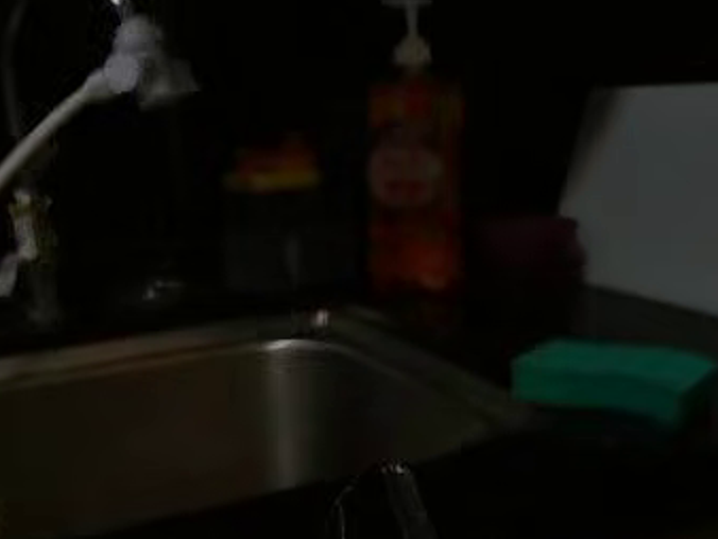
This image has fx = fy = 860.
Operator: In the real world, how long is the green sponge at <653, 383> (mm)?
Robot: 115 millimeters
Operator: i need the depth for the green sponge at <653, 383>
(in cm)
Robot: 50.6 centimeters
